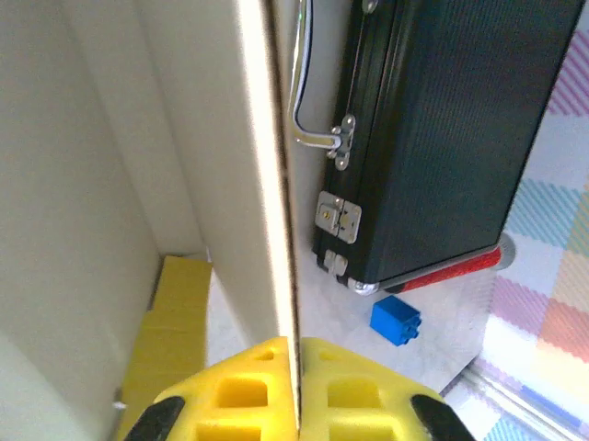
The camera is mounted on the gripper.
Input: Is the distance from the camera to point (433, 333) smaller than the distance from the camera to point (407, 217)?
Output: No.
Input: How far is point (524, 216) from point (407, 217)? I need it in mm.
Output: 353 millimetres.
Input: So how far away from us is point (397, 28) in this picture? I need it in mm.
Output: 197 millimetres.
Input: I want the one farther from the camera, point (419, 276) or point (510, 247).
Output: Point (510, 247).
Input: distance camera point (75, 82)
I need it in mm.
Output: 153 millimetres.
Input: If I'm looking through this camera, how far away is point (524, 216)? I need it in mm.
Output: 498 millimetres.
